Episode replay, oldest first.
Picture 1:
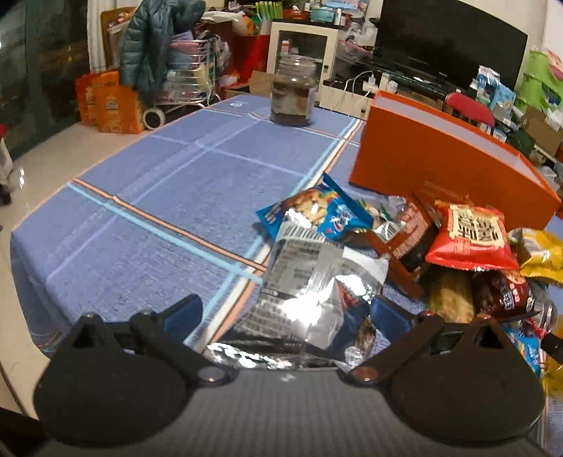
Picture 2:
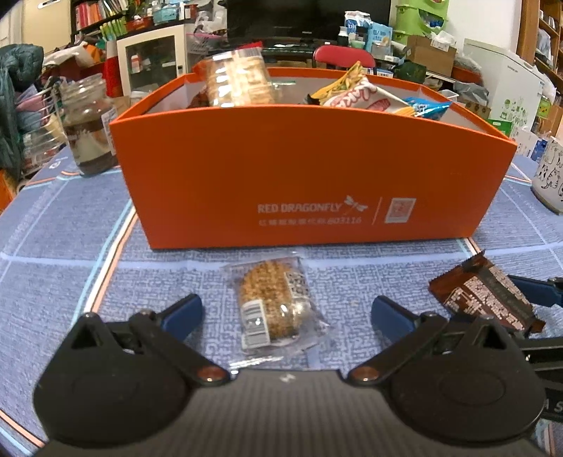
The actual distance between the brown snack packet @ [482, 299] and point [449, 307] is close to 2.5 cm.
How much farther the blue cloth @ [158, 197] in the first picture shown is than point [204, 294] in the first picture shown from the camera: 7.6 cm.
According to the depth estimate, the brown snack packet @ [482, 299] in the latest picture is 13.8 cm from the camera.
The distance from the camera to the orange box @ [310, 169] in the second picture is 14.6 cm.
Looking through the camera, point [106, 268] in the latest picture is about 16.8 cm away.
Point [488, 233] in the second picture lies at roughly 21.7 cm from the camera.
